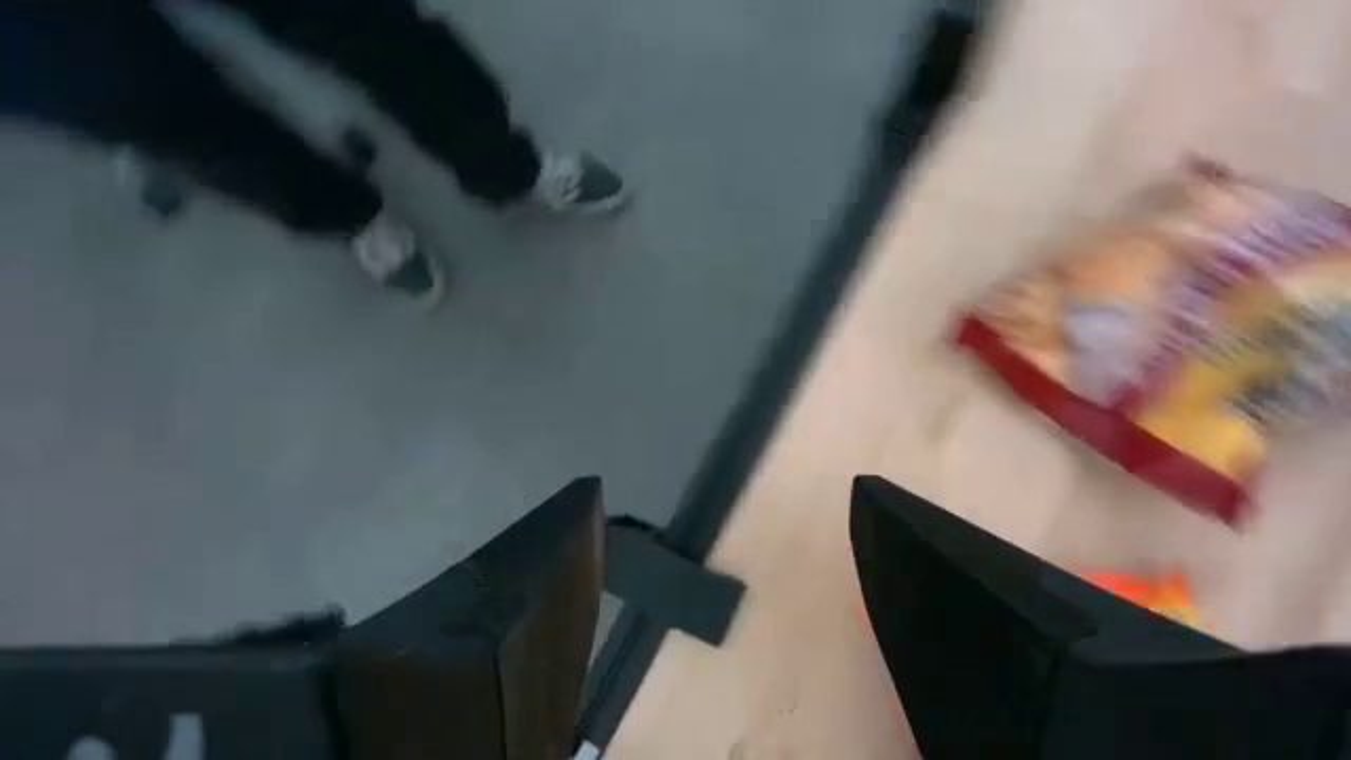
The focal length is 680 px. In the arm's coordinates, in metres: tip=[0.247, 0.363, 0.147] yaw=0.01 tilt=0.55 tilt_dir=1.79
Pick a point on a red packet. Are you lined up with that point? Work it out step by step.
Red packet: at (1183, 336)
Spot straight below the gripper: (749, 504)
Error right in the picture ≈ 0.139 m
Error up in the picture ≈ 0.053 m
Picture right, in the arm's axes = (cos(yaw), sin(yaw)) = (cos(0.01), sin(0.01)) = (1.000, 0.010)
Picture up, in the arm's axes = (-sin(yaw), cos(yaw)) = (-0.010, 1.000)
Move = error right × picture right + error up × picture up = 0.139 × (1.000, 0.010) + 0.053 × (-0.010, 1.000) = (0.138, 0.054) m
Target = tip + move = (0.247, 0.363) + (0.138, 0.054) = (0.385, 0.417) m
Length of the move = √(0.138² + 0.054²) = 0.148 m
Lined up (within 0.02 m)? 0.148 ≥ 0.02, so no
